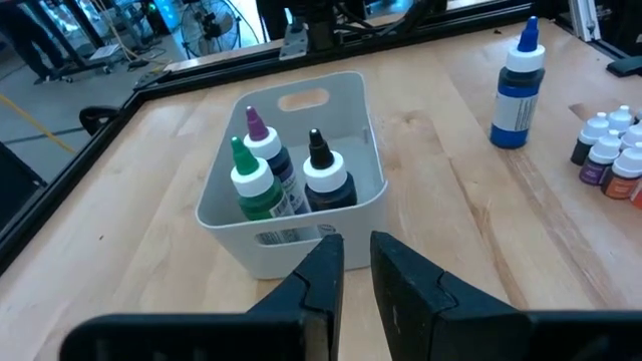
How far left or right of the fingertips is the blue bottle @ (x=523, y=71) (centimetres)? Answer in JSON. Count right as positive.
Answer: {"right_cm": 15.6}
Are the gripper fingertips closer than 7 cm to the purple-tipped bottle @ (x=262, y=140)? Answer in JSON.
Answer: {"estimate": false}
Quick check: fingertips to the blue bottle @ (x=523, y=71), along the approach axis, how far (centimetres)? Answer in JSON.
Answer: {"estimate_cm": 18.9}
